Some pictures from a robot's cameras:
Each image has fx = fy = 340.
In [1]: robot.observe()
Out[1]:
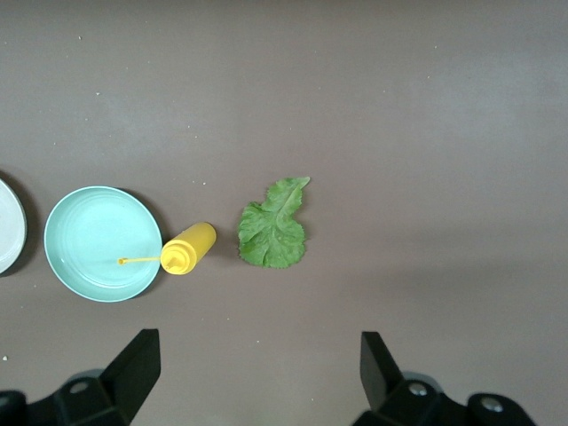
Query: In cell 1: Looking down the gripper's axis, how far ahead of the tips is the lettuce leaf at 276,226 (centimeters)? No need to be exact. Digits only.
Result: 41
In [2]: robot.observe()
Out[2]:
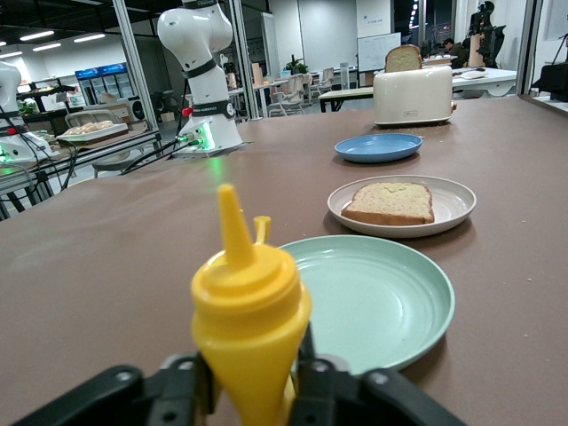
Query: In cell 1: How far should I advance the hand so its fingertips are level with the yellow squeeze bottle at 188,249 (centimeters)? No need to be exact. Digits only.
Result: 28
